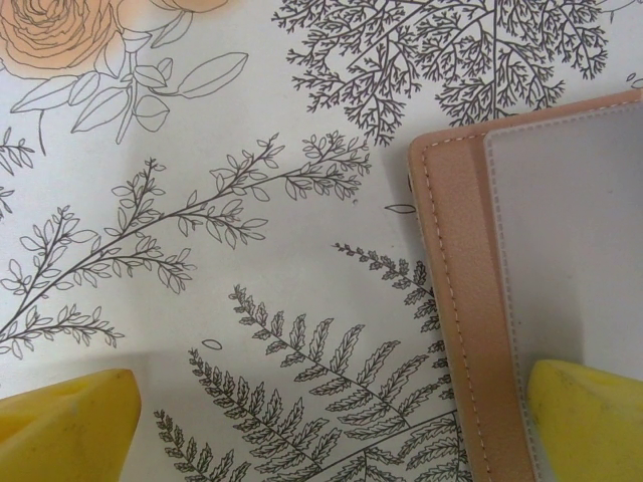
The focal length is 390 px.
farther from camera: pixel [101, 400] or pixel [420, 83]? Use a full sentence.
When pixel [101, 400] and pixel [420, 83] are compared by camera distance, the farther is pixel [420, 83].
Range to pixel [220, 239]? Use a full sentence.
By my estimate, pixel [220, 239] is 4.0 inches from the camera.
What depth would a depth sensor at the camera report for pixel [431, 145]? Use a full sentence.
From the lens, pixel [431, 145] is about 3.7 inches away.
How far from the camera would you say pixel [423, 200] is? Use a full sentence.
Pixel [423, 200] appears at a camera distance of 3.7 inches.
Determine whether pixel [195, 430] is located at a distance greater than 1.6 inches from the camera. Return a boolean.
True
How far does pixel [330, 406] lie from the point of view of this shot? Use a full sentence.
Pixel [330, 406] is at a depth of 3.9 inches.
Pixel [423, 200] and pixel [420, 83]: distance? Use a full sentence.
The 3D distance between pixel [423, 200] and pixel [420, 83] comes to 1.3 inches.
